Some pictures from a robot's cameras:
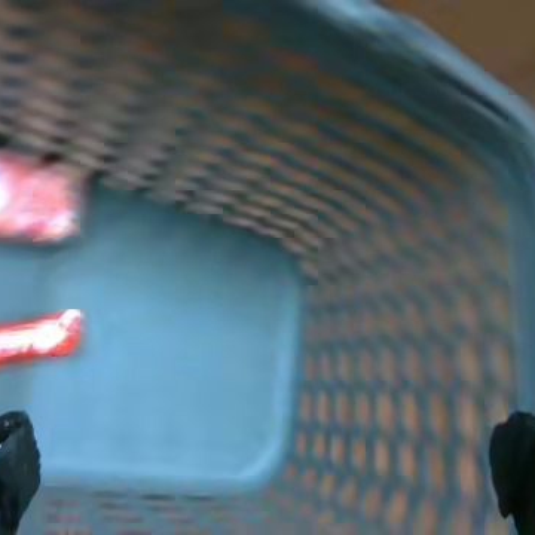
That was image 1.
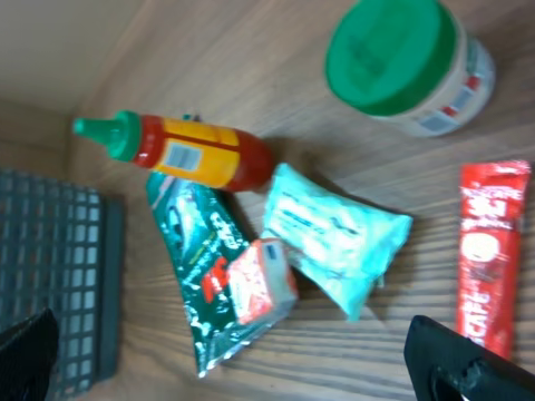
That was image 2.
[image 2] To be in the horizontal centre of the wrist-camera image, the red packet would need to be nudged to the left.
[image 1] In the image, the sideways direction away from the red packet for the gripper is right.
